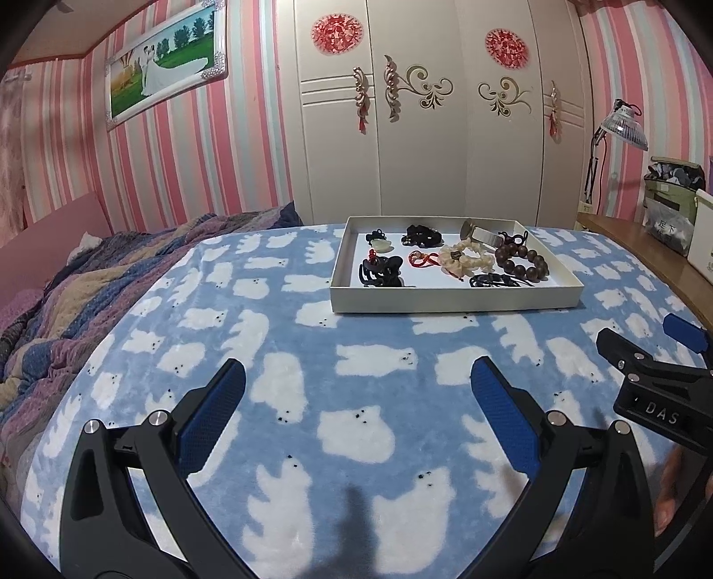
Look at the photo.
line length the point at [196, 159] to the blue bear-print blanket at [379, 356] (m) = 2.059
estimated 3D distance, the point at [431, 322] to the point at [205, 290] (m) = 0.317
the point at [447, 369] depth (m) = 0.232
